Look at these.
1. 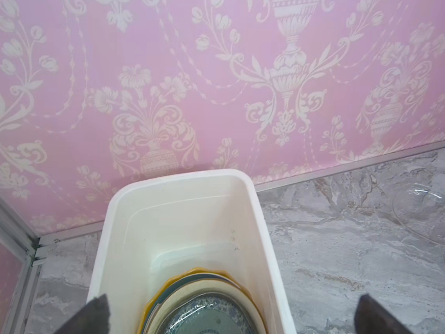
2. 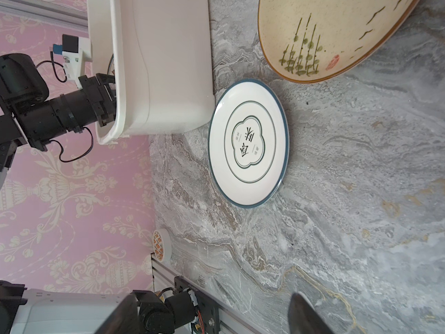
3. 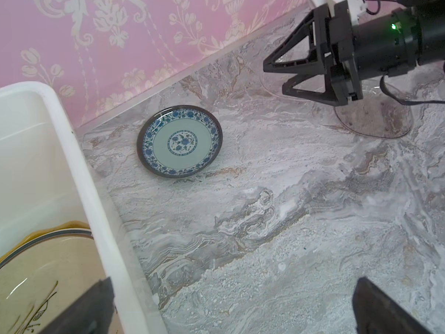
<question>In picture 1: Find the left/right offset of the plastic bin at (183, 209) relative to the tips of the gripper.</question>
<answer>Just about 0.086 metres left.</answer>
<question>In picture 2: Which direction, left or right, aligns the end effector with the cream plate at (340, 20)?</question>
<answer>Right, as far as I can tell.</answer>
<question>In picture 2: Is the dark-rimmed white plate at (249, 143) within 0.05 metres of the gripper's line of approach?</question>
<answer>No.</answer>
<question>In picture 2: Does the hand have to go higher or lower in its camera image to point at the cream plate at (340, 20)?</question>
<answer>In the picture, up.</answer>
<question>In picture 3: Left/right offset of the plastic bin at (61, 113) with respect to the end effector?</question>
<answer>Looks like 0.177 metres left.</answer>
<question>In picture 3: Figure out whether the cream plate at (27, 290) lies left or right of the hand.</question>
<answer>Should be left.</answer>
